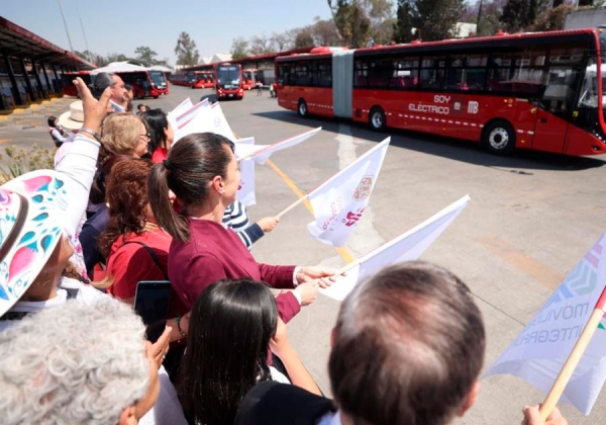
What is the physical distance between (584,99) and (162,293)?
935 cm

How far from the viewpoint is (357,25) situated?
42.2m

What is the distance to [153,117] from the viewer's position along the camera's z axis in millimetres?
3807

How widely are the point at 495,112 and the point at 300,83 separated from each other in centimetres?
1030

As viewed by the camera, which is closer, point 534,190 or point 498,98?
point 534,190

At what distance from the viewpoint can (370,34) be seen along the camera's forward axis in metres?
44.1

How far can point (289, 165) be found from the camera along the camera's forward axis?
9.55 meters

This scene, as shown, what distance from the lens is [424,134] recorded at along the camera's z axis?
12.8 metres

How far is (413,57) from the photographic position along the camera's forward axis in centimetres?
1137

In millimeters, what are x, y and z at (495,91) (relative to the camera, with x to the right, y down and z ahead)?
(4859, -3048, 9297)

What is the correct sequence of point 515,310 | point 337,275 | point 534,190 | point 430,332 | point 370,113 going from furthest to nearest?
point 370,113 → point 534,190 → point 515,310 → point 337,275 → point 430,332

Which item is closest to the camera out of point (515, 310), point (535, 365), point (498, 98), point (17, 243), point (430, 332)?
point (430, 332)

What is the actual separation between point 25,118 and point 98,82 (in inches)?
748

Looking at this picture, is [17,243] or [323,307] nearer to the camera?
[17,243]

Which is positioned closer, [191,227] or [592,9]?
[191,227]

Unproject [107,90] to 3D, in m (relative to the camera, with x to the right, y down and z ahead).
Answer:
(-1.22, -0.76, 2.29)

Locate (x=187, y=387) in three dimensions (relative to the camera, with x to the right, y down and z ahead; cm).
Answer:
(-45, 68, 143)

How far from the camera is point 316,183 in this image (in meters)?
7.84

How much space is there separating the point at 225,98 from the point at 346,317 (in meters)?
32.0

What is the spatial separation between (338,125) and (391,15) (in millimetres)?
46825

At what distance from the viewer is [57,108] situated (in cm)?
2431

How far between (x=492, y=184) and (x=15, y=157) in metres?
8.13

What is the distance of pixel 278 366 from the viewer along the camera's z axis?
1.66 meters
